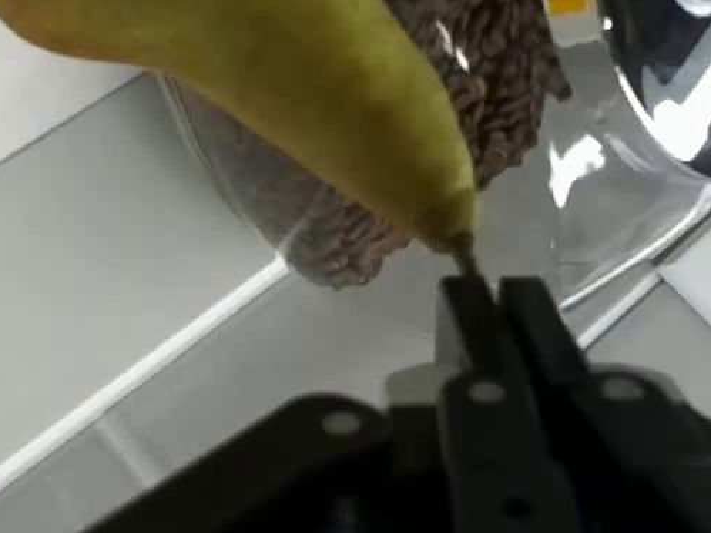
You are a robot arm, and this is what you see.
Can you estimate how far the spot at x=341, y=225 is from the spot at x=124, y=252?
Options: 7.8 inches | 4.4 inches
4.4 inches
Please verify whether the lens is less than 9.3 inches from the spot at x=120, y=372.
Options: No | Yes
No
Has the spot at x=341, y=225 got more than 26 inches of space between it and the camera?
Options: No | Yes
No
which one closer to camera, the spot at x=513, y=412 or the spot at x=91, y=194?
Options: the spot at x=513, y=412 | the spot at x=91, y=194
the spot at x=513, y=412
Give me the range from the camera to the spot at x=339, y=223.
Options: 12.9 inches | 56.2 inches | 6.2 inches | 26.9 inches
12.9 inches
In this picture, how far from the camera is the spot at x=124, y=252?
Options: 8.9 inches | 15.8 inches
15.8 inches
